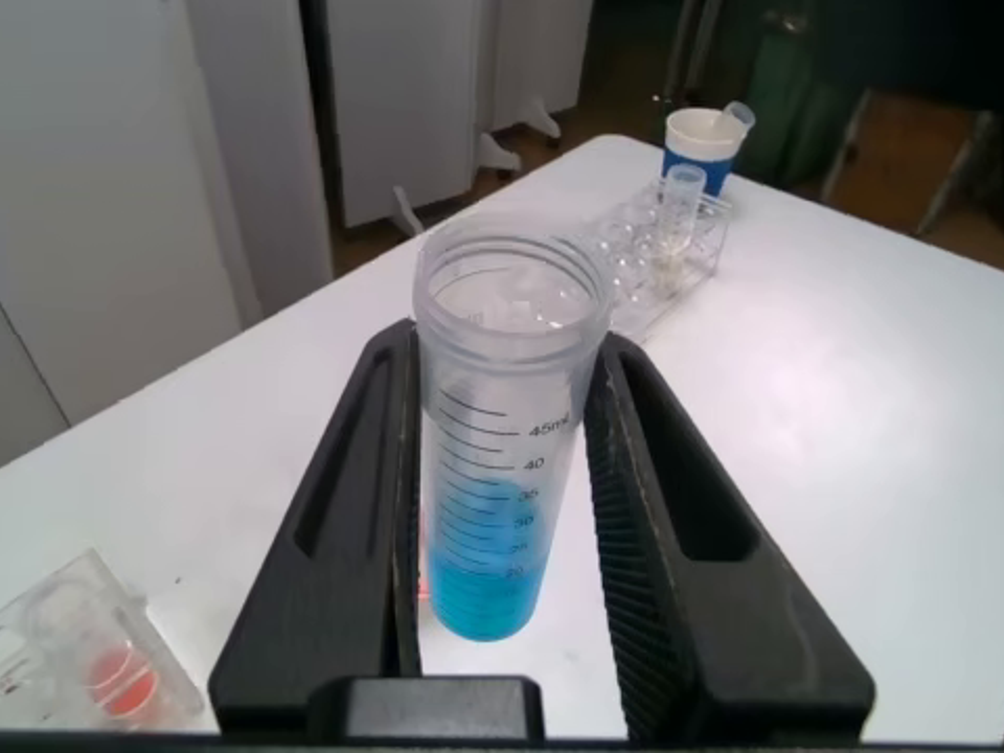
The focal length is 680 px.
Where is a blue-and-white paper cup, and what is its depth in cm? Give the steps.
Pixel: (703, 143)
Opposite edges: (666, 132), (732, 160)
Apparent size = √((732 - 666)² + (160 - 132)²) = 72 px
Physical size ≈ 6.9 cm
Distance from the camera = focal length × physical size / apparent size = 680 × 6.9 / 72 = 65.2 cm
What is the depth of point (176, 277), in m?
1.099
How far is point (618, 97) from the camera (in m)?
2.517
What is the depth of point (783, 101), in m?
1.840
